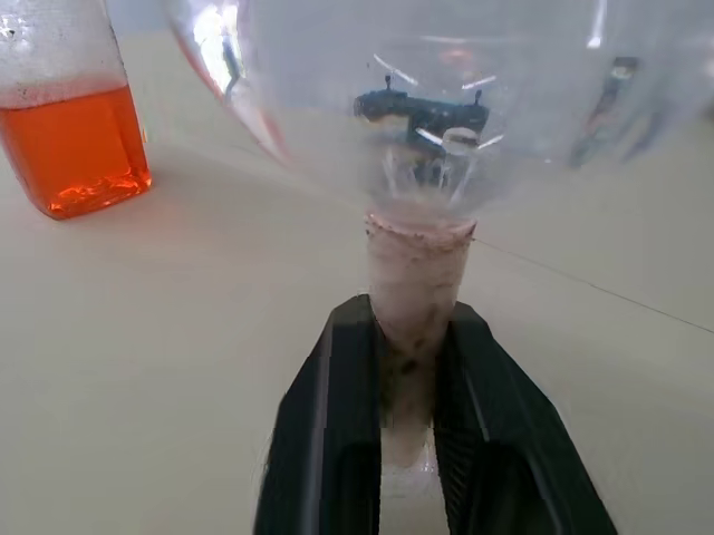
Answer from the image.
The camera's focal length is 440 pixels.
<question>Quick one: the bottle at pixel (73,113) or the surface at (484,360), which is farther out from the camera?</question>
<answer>bottle at pixel (73,113)</answer>
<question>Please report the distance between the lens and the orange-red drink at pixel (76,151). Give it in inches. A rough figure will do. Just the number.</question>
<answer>8</answer>
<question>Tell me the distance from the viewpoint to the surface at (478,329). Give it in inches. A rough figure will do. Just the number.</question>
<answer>3</answer>
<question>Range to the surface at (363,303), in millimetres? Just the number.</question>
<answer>79</answer>
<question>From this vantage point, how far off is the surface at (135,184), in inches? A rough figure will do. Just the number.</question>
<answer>9</answer>
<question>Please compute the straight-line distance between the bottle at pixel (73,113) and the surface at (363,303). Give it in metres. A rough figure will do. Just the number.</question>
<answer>0.19</answer>
